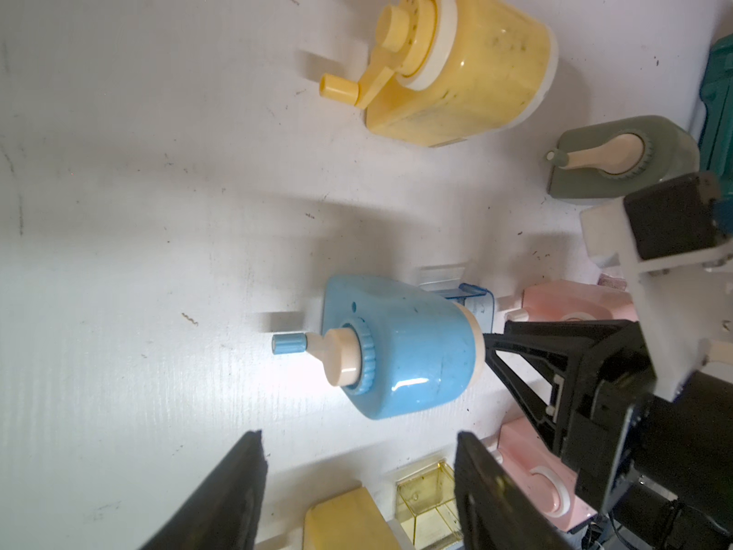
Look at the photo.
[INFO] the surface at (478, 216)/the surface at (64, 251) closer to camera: The surface at (64, 251).
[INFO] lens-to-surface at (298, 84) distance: 0.170 metres.
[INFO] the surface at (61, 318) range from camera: 0.139 metres.
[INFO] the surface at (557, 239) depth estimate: 0.312 metres.
